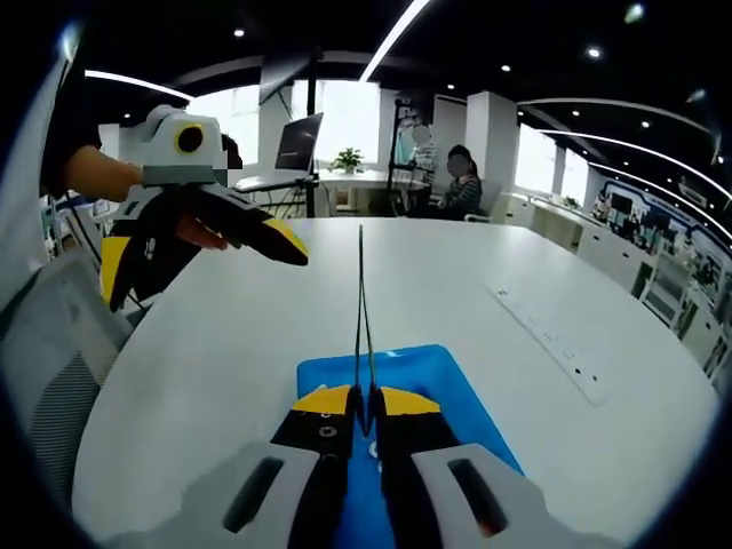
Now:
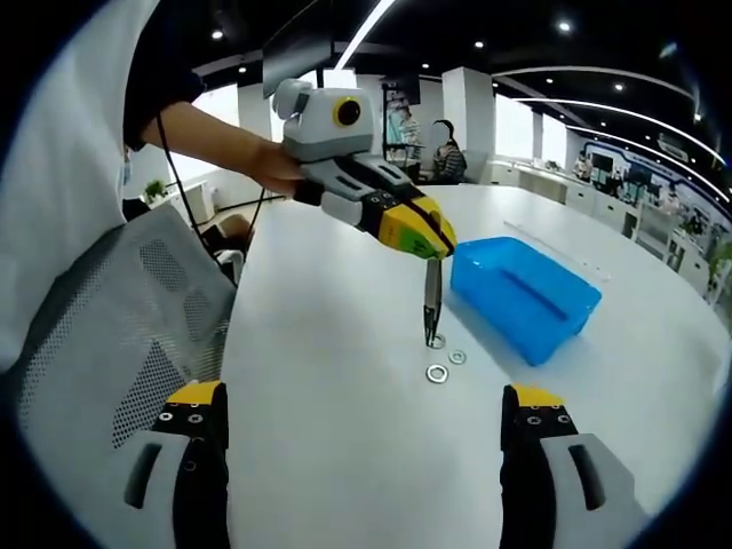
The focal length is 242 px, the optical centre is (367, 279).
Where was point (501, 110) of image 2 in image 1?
[524, 140]
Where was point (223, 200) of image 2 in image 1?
hidden
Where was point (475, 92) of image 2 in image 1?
[498, 118]
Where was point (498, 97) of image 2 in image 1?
[522, 127]
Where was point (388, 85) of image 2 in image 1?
[402, 101]
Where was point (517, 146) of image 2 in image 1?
[537, 180]
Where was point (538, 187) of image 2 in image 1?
[552, 225]
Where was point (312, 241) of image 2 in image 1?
[221, 290]
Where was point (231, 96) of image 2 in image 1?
[254, 96]
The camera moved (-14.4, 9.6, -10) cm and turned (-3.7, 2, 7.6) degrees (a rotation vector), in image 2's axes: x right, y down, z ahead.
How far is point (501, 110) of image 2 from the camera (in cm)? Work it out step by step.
In image 1: (524, 140)
Lens distortion: too large to triangulate
Depth by eye ≈ 361.2 cm
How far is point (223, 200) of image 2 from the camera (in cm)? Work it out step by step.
In image 1: hidden, so can't triangulate
Depth by eye ≈ 383.5 cm
